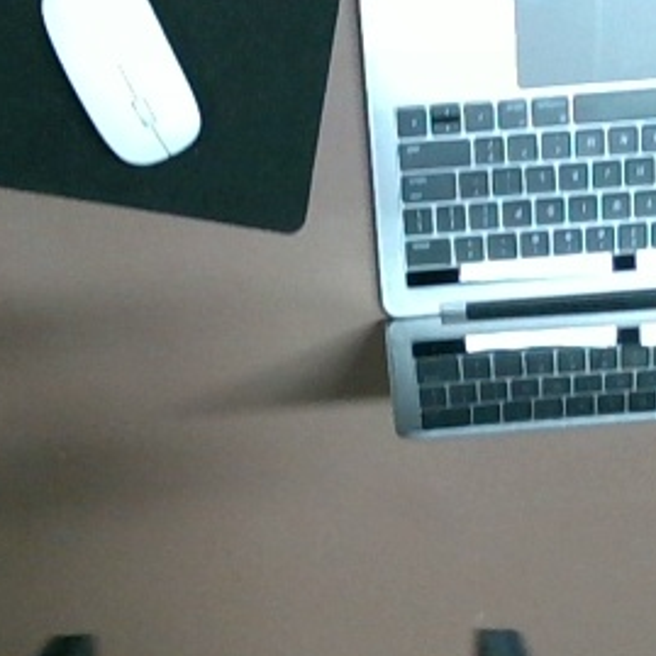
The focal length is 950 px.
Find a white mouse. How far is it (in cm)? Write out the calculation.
Pixel: (103, 28)
Opposite edges: (73, 84), (165, 39)
Span in the image = √((165 - 73)² + (84 - 39)²) = 102 px
Real span ≈ 5.5 cm
Depth = focal length · real span / span in the image = 950 · 5.5 / 102 = 51.2 cm
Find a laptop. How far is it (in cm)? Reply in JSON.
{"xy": [640, 118], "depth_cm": 52.7}
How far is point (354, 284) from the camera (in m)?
0.552
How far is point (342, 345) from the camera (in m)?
0.560
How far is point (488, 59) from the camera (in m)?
0.521
